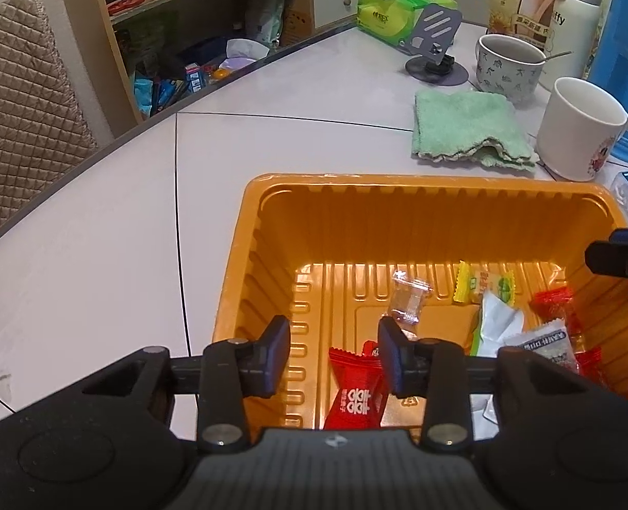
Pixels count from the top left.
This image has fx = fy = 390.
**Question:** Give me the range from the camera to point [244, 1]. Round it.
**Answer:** About 106cm.

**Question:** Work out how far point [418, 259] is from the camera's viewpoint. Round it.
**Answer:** It's roughly 28cm from the lens.

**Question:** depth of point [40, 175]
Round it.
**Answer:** The camera is 80cm from point [40, 175].

